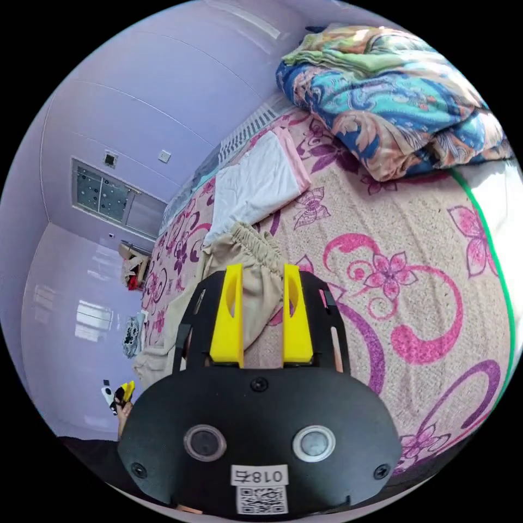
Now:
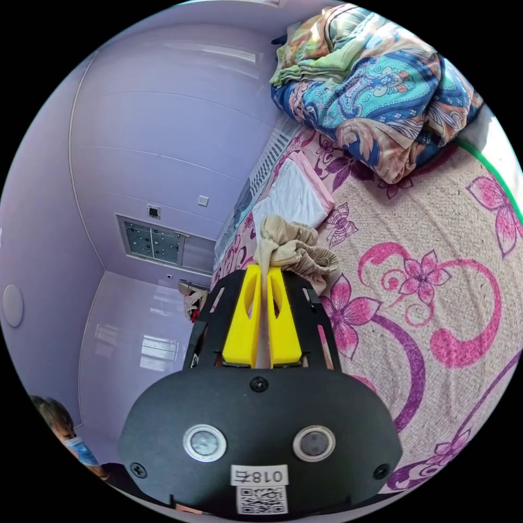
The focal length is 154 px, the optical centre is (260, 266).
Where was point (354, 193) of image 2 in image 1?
[334, 180]
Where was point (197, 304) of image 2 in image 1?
[136, 270]
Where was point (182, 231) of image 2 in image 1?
[134, 186]
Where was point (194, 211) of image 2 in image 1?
[152, 166]
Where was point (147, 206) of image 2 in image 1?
[104, 152]
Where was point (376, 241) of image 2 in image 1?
[347, 230]
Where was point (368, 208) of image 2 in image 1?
[345, 197]
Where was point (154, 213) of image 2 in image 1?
[110, 161]
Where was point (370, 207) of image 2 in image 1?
[348, 197]
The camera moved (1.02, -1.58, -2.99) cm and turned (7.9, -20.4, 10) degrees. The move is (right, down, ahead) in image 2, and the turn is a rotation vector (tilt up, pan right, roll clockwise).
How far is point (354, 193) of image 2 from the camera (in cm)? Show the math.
Same point in image 1: (334, 180)
Lens distortion: too large to triangulate
Depth ~ 19.9 cm
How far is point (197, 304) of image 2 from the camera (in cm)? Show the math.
Same point in image 1: (136, 270)
Lens distortion: too large to triangulate
Depth ~ 208.9 cm
